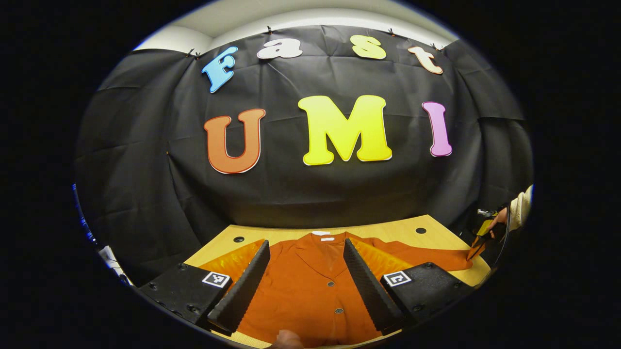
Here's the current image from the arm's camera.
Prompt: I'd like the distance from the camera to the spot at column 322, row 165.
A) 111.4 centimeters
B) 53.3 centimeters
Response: B

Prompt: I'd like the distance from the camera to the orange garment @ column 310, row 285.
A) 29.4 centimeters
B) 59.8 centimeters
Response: A

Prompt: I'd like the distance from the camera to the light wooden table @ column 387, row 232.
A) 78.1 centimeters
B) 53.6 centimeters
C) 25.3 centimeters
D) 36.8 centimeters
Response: B

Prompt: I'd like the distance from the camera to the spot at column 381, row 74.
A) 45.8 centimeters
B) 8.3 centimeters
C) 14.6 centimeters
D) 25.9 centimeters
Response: A

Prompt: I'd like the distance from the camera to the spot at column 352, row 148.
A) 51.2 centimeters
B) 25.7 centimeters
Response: A

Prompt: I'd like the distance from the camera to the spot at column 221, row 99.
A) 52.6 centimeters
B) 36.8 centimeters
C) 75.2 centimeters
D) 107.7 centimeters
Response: A

